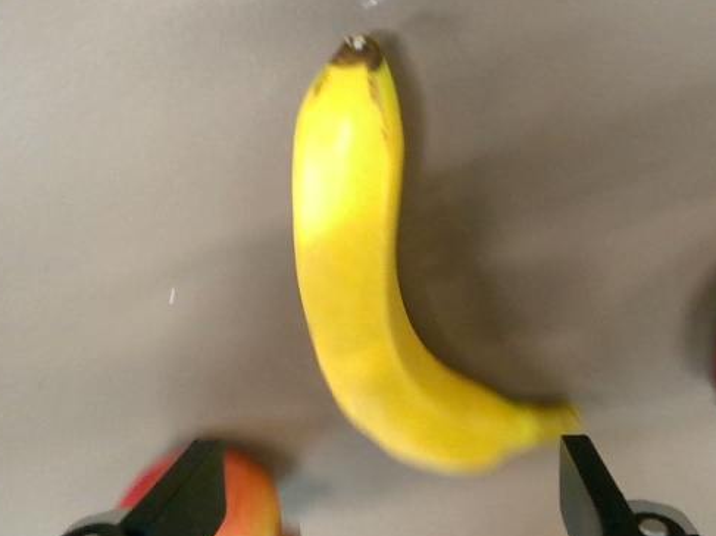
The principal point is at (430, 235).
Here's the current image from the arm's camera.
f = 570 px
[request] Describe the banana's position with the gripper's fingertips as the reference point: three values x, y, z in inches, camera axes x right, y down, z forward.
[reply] (0.5, 0.5, 2.6)
